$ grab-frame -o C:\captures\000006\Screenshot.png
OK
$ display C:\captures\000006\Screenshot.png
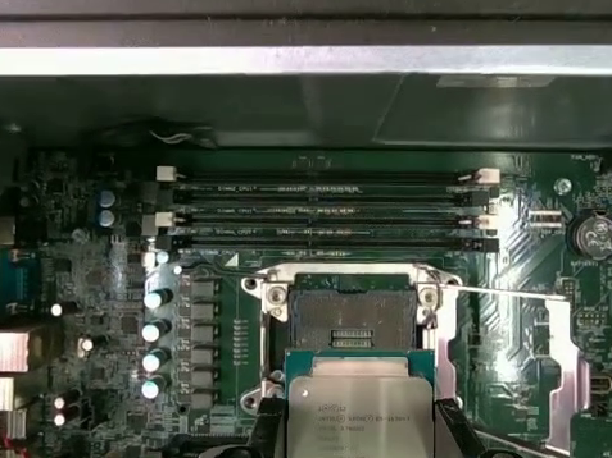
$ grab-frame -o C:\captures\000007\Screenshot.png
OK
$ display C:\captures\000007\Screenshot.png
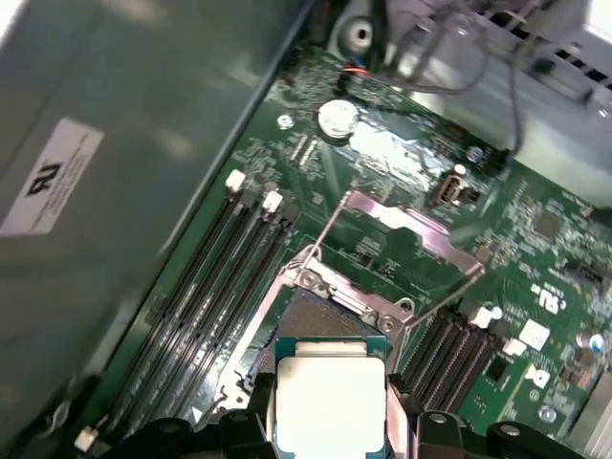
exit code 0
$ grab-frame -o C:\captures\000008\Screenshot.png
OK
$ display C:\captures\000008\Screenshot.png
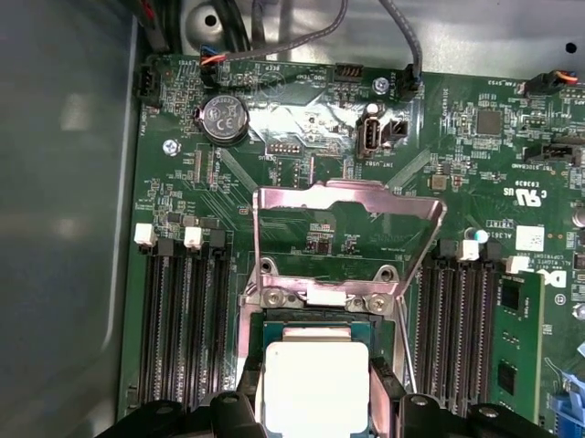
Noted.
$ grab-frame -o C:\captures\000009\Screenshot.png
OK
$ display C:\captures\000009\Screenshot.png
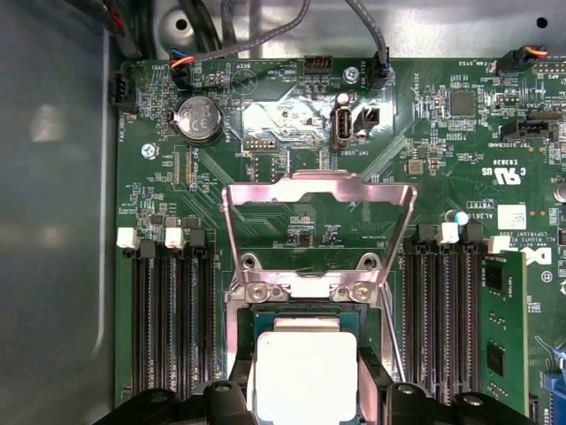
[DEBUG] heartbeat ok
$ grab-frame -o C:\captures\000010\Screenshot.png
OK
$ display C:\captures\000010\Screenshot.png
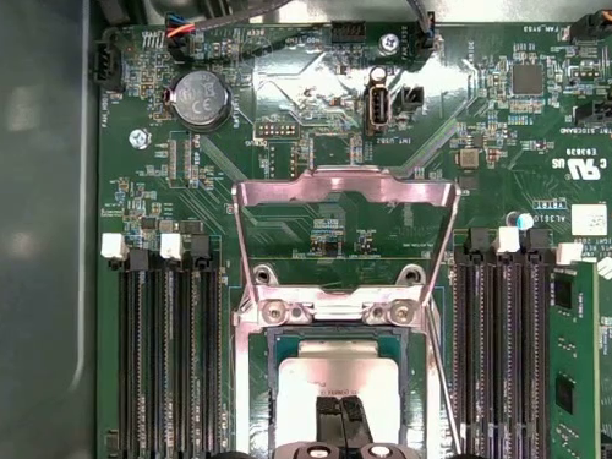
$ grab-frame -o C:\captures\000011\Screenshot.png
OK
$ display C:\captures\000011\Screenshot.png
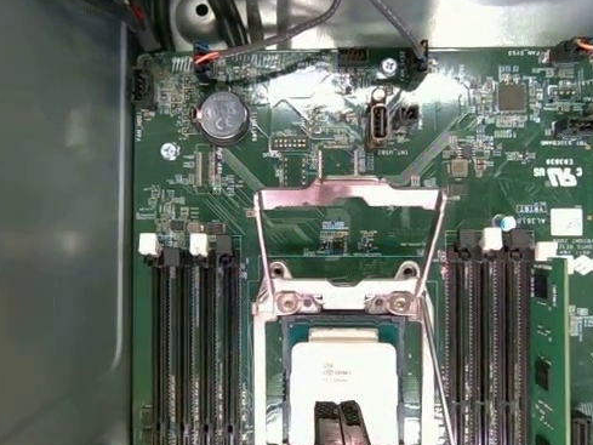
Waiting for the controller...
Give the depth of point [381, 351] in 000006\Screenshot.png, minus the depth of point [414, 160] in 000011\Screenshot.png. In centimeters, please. -4.5 centimeters.
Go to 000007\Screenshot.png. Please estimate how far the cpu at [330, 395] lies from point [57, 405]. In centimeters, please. 12.9 centimeters.
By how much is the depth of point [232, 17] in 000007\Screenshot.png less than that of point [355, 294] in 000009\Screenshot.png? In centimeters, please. 2.4 centimeters.
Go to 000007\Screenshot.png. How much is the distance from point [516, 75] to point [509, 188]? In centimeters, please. 6.9 centimeters.
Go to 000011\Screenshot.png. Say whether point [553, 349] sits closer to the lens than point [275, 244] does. Yes.
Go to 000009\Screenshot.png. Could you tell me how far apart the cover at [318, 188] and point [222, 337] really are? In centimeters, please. 9.2 centimeters.
